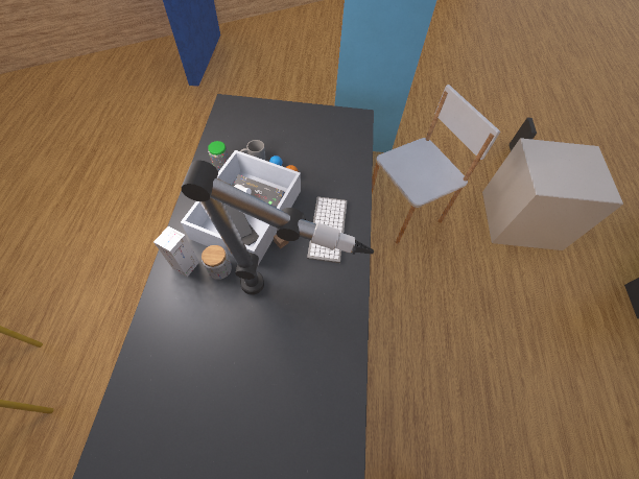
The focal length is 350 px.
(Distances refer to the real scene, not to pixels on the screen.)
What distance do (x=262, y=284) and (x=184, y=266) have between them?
0.284 metres

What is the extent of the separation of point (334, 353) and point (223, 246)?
0.558 m

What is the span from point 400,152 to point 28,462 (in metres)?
2.561

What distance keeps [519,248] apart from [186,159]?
253.4 cm

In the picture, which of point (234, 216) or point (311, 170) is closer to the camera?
point (234, 216)

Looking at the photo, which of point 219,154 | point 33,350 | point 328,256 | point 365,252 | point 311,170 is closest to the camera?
point 365,252

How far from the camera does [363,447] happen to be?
106.1 cm

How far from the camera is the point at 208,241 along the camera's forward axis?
1.343 metres

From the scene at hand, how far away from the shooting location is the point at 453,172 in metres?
2.171

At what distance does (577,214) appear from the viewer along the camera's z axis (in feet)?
6.898

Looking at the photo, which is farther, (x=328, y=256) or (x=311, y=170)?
(x=311, y=170)

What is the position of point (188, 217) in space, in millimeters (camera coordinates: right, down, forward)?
(-487, -81, 1315)

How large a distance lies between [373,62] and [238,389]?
2.019 metres

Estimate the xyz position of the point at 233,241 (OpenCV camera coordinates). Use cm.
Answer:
(-24.5, 0.6, 100.5)

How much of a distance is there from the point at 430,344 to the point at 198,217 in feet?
4.935

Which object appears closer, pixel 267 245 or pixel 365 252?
pixel 365 252

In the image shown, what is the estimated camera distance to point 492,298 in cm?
224.9

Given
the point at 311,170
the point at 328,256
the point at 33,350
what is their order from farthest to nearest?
the point at 33,350
the point at 311,170
the point at 328,256

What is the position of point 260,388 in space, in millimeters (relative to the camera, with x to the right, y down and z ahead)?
(-190, 478, 1132)

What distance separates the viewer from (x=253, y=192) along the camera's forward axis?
1.433m

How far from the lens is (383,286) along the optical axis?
7.420ft

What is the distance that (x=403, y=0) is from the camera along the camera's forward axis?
1.902 meters

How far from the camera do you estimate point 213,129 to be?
5.625 feet
